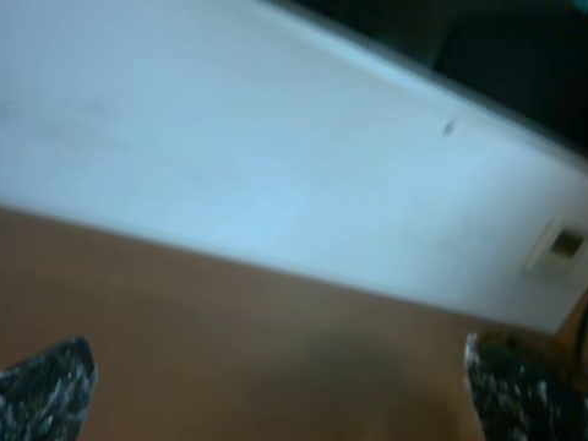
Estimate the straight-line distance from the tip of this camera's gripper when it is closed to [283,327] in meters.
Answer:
0.467

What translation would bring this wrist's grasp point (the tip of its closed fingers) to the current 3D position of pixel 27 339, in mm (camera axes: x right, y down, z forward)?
(-245, 77, 268)

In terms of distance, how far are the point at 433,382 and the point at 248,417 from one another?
1.006ft

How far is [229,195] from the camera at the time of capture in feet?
2.066

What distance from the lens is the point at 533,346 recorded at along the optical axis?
856 millimetres

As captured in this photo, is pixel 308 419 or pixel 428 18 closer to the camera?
pixel 308 419

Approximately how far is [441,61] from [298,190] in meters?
0.321

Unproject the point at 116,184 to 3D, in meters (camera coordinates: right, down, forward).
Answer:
(-0.259, -0.053, 0.578)

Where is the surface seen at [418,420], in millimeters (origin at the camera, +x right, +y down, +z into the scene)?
(150, 241, 476)

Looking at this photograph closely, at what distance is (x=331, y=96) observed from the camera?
0.609 meters

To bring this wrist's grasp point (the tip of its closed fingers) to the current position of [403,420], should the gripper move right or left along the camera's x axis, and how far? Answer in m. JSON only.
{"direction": "right", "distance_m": 0.130}

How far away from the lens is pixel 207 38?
0.535m

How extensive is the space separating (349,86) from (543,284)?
669 mm

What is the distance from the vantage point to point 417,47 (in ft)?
2.103

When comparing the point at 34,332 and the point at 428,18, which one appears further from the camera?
the point at 428,18

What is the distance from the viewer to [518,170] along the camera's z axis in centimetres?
75.9

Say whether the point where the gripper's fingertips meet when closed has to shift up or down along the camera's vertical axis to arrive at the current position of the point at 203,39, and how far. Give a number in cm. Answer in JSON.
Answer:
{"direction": "up", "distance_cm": 27.8}

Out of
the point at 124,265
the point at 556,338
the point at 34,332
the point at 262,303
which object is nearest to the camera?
the point at 34,332

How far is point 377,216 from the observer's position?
0.717m

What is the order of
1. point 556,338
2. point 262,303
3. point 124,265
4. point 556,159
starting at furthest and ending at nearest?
1. point 556,338
2. point 556,159
3. point 262,303
4. point 124,265

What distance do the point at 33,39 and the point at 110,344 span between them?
0.385 meters

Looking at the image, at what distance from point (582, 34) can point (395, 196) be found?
44.9 cm

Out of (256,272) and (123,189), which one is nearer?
(123,189)

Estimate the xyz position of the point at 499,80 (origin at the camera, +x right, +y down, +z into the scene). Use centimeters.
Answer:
(36.3, -24.9, 70.2)

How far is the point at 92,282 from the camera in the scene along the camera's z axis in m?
0.475

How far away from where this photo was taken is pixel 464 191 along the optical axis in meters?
0.746
